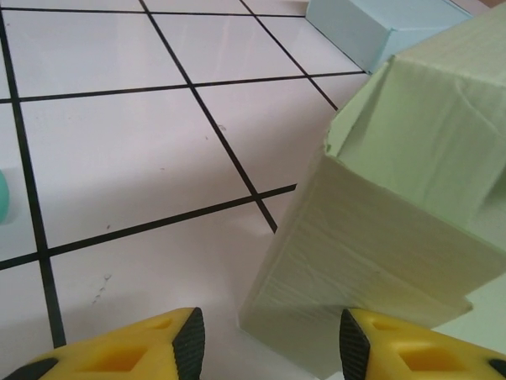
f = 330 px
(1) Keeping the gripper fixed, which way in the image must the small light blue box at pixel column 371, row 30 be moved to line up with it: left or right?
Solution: Left.
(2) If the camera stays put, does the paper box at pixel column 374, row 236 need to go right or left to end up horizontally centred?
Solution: Left.
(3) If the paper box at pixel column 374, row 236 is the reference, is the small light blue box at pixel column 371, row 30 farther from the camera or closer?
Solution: Farther.
